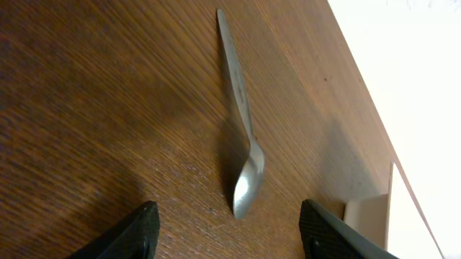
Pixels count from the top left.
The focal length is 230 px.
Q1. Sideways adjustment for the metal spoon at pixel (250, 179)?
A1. Centering the tool tip on the metal spoon at pixel (250, 179) calls for a sideways translation of 1.2 cm right.

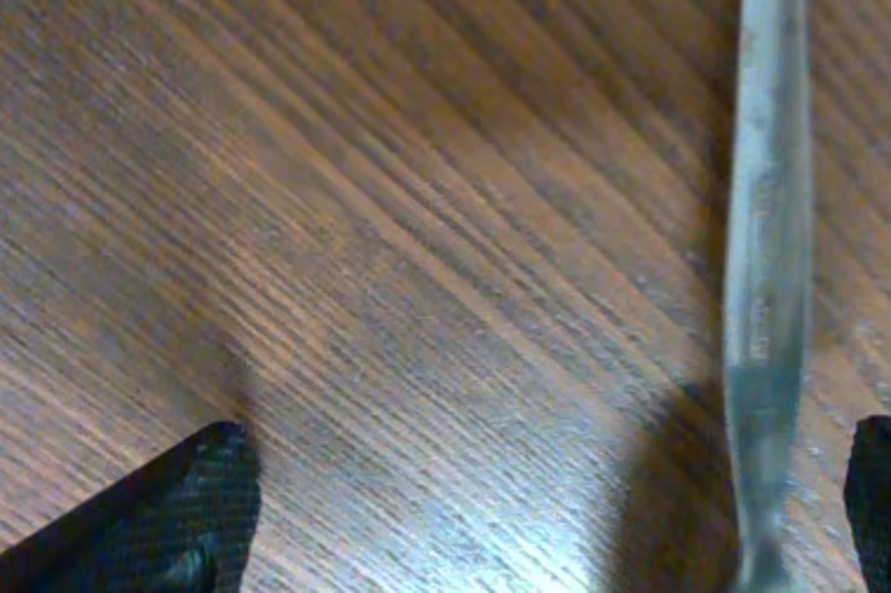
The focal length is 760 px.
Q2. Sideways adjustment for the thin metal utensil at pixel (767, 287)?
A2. Centering the tool tip on the thin metal utensil at pixel (767, 287) calls for a sideways translation of 2.9 cm right.

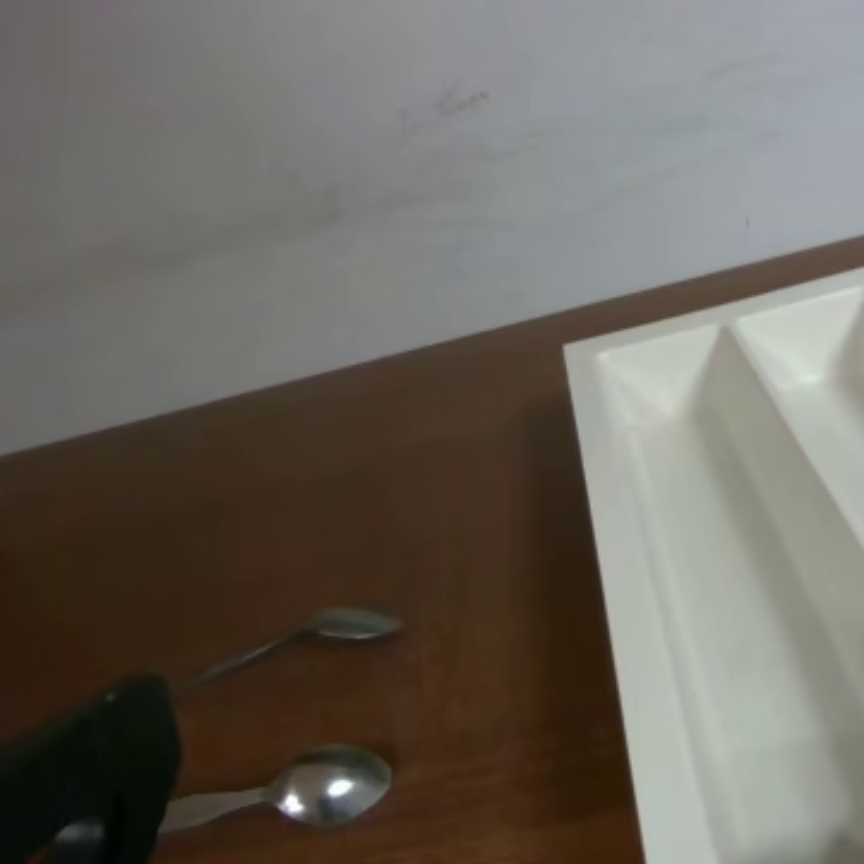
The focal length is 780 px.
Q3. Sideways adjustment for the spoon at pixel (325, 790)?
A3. Centering the tool tip on the spoon at pixel (325, 790) calls for a sideways translation of 8.2 cm left.

